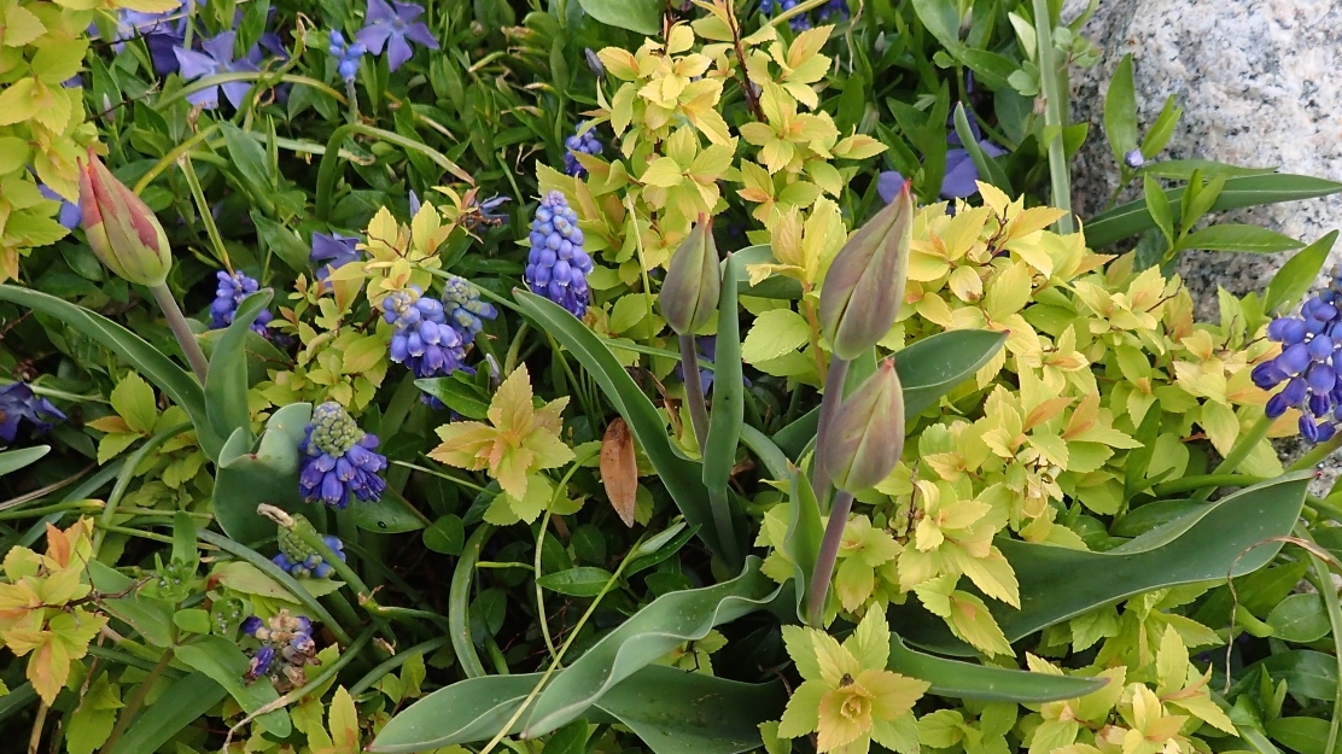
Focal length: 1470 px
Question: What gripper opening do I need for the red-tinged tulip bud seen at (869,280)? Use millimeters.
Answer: Maybe 20 mm.

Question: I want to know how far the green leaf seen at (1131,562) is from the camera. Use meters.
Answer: Depth: 0.429 m.

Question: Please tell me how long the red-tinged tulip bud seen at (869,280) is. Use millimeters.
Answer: 45 mm end to end.

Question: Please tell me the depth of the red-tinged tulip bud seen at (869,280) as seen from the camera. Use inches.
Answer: Roughly 14.2 in.

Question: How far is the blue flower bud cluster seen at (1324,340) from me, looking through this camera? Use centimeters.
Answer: Depth: 41.6 cm.

